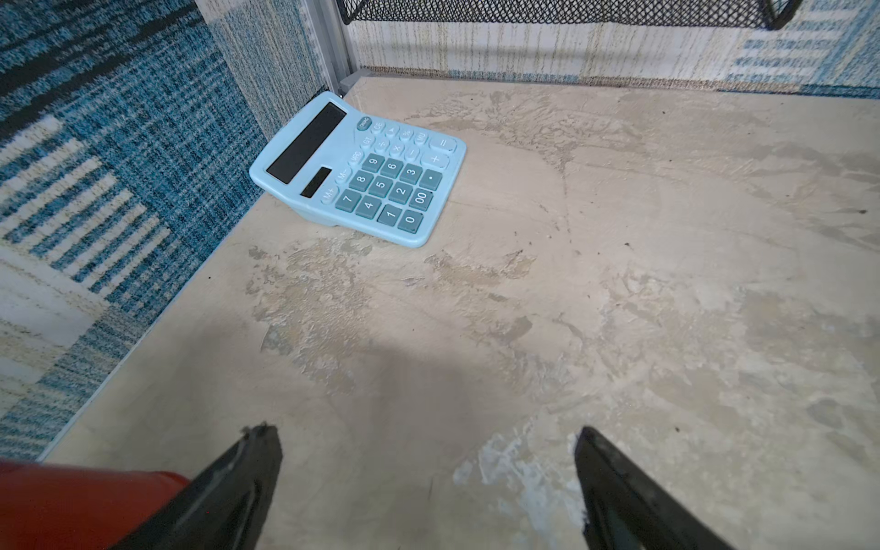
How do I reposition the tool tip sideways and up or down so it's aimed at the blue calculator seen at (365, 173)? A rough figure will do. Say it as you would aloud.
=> left five centimetres, up four centimetres
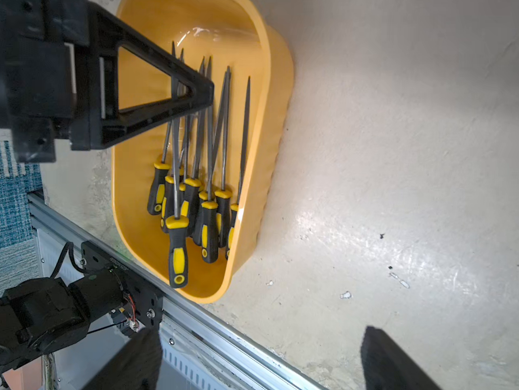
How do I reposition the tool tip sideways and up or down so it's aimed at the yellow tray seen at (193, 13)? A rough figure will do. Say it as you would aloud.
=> left seven centimetres, up eleven centimetres
